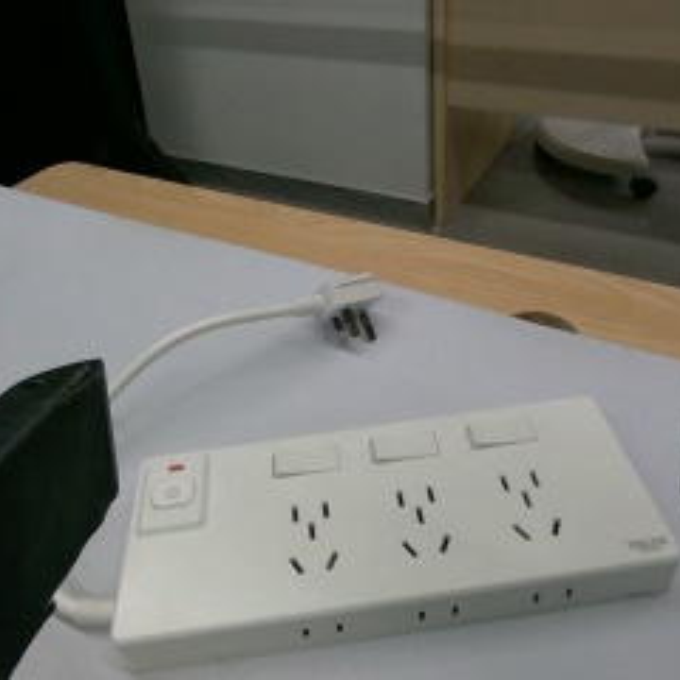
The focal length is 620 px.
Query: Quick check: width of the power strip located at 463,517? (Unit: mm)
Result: approx. 85 mm
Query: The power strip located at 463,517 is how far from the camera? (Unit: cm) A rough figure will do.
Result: approx. 24 cm
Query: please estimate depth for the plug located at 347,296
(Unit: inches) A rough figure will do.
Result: approx. 14 in
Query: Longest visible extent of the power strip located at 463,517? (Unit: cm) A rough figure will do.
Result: approx. 21 cm
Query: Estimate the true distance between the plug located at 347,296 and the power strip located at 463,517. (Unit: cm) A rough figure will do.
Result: approx. 15 cm
